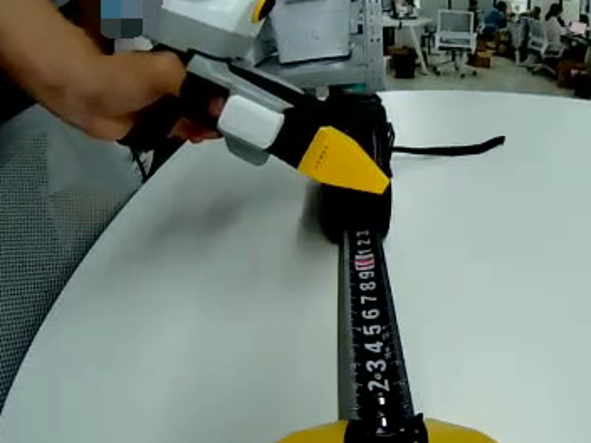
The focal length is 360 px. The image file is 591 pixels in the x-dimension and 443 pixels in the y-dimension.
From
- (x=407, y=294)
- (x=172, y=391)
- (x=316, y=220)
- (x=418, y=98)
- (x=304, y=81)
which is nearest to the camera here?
(x=172, y=391)

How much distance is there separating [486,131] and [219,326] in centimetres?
35.5

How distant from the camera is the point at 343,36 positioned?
3.601 feet

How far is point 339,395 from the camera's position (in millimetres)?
144

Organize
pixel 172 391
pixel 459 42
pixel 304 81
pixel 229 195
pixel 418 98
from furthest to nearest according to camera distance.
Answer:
pixel 459 42
pixel 304 81
pixel 418 98
pixel 229 195
pixel 172 391

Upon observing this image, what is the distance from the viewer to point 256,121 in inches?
7.41

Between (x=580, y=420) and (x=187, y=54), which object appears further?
(x=187, y=54)

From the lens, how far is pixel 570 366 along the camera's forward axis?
120mm

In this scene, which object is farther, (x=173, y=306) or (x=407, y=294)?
(x=173, y=306)

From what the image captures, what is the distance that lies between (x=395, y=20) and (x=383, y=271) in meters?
4.378

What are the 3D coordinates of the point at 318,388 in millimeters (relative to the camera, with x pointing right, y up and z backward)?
(8, -76, -150)

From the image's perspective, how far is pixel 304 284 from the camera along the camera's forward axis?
0.211 m

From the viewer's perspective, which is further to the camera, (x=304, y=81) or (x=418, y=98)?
(x=304, y=81)

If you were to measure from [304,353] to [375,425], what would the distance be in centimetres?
6.8

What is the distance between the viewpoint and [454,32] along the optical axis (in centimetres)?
345.2

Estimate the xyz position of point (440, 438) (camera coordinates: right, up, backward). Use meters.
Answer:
(0.037, -0.060, -0.078)

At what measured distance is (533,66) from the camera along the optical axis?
3858 mm

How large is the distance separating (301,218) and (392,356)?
0.156 meters

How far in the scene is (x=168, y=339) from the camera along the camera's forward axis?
0.195 meters

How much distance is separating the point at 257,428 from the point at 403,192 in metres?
0.210

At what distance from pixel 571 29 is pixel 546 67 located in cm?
90.5

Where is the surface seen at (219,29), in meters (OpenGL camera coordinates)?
(-0.052, 0.114, -0.188)

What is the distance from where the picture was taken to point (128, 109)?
20.5 cm
